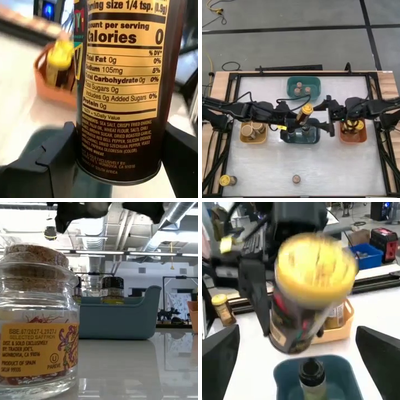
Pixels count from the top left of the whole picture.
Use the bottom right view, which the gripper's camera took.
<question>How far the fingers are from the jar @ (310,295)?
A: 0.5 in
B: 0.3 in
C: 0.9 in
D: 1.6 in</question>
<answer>C: 0.9 in</answer>
